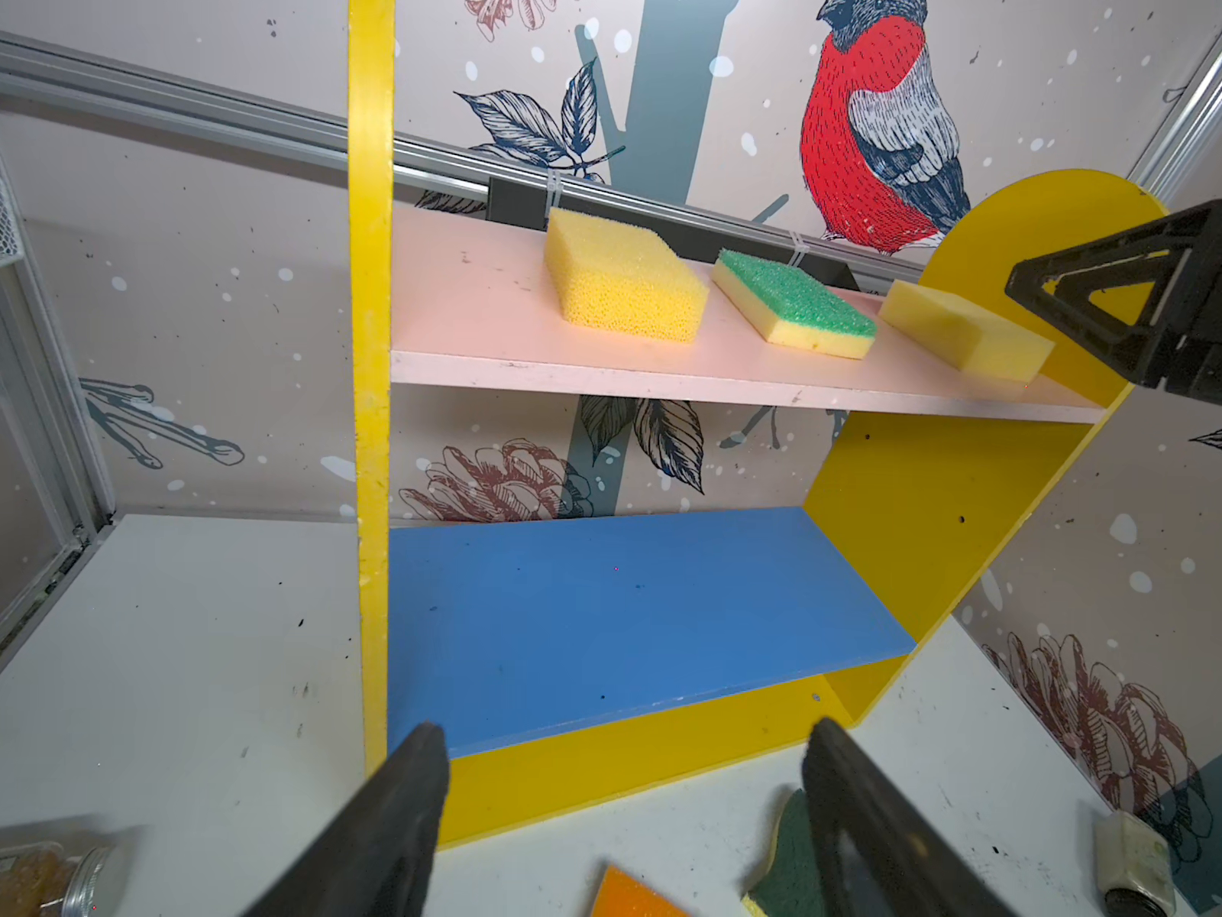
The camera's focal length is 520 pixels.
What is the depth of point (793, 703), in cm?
59.0
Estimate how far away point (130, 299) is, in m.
0.512
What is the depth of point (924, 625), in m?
0.515
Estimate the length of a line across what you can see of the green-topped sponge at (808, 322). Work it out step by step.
Actual size: about 11.9 cm
Endpoints: (718, 259), (859, 358)
Size in pixels = sqrt((859 - 718)^2 + (358 - 259)^2) = 172 px
